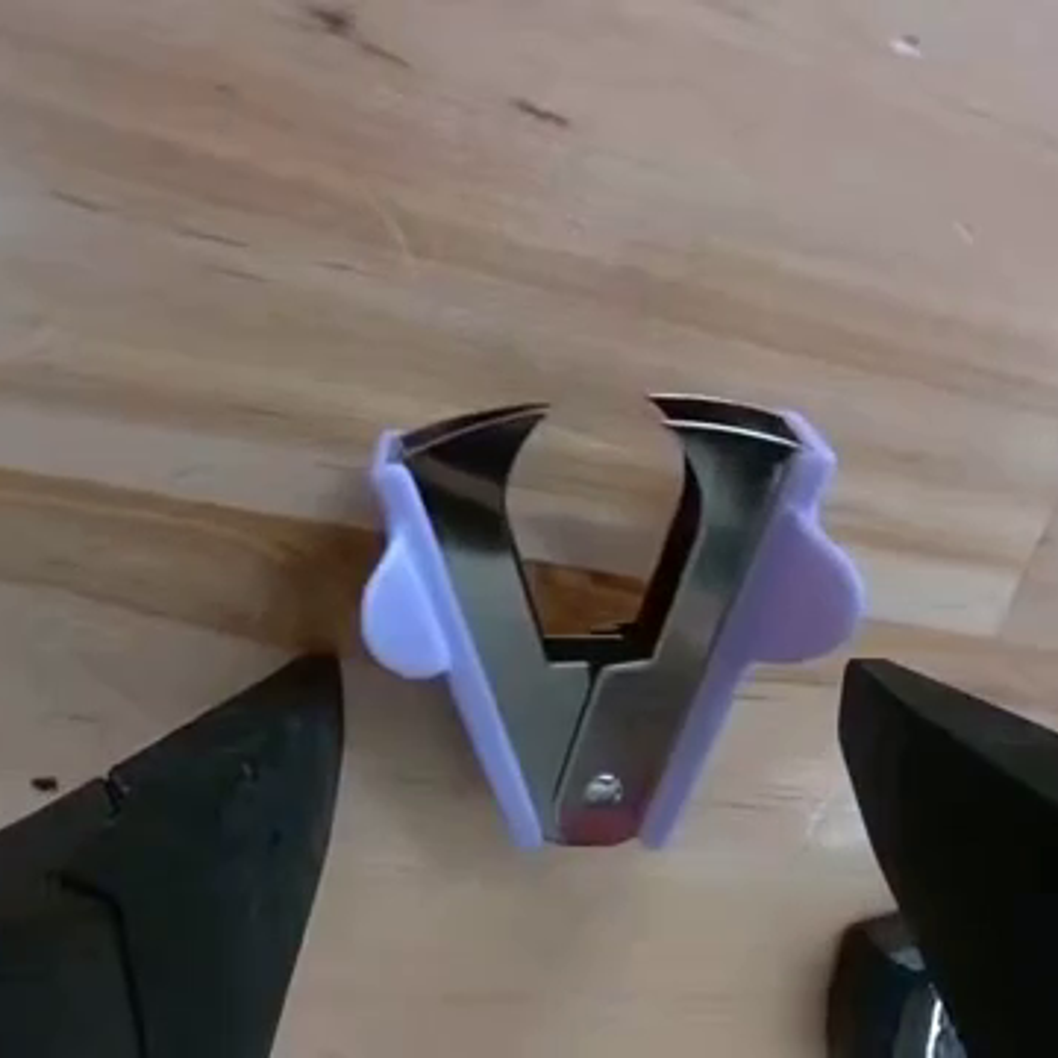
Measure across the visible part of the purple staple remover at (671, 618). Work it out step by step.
True size ≈ 5.1 cm
Endpoints: (364, 643), (862, 604)
Apparent size = √((862 - 364)² + (643 - 604)²) = 500 px
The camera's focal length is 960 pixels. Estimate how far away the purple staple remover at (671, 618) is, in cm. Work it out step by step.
Distance from the camera = focal length × true size / apparent size = 960 × 5.1 / 500 = 9.8 cm
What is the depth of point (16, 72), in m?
0.081
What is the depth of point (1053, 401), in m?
0.122
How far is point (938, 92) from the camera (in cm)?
10.1
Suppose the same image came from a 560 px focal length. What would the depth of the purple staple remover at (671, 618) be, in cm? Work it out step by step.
Distance from the camera = focal length × true size / apparent size = 560 × 5.1 / 500 = 5.7 cm
